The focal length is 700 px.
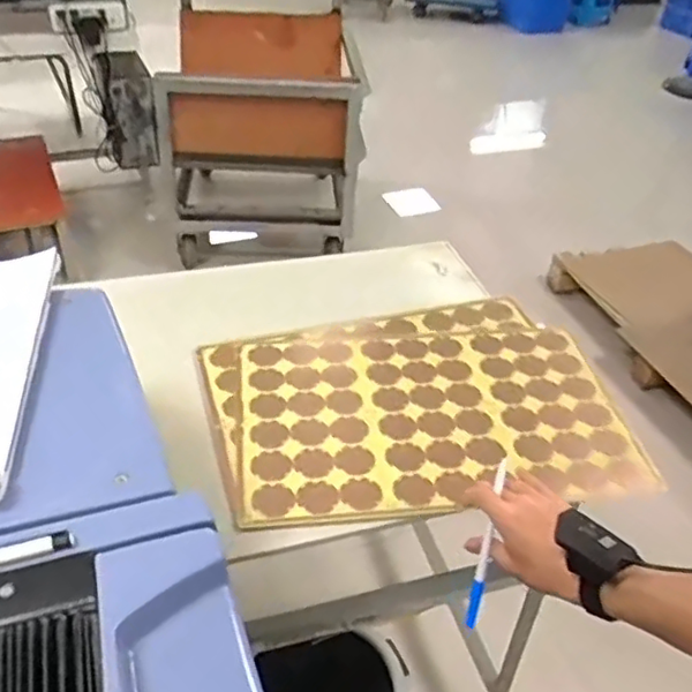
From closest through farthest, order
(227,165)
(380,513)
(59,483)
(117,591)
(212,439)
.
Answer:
(117,591) → (59,483) → (380,513) → (212,439) → (227,165)

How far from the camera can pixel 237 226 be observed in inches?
90.93

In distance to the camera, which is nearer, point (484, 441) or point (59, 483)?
point (59, 483)

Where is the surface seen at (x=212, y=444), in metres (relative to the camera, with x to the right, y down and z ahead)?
(-0.151, 0.112, 0.790)

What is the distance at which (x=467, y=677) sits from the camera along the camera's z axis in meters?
1.242

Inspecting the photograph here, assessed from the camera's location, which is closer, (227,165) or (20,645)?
(20,645)

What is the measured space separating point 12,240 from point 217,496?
171.0cm

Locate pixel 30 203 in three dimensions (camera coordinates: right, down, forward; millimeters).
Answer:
(-918, -415, 2023)

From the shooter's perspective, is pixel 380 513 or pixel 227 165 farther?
pixel 227 165

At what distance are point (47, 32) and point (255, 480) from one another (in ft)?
6.780

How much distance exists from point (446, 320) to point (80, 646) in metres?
0.706

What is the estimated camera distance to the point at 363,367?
90.6 centimetres

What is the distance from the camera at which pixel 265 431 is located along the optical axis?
81.0cm

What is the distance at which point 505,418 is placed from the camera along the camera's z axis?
2.772ft

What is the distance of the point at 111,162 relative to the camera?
8.173ft

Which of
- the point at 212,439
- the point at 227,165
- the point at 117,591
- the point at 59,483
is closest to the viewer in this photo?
the point at 117,591

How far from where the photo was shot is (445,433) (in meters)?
0.829

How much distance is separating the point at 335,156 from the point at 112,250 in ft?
2.876

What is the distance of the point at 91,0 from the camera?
88.22 inches

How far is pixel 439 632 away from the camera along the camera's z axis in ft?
4.211

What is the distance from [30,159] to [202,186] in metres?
0.644

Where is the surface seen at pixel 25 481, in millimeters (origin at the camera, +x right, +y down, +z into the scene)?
(-214, 91, 465)

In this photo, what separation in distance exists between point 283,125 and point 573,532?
172.9 cm
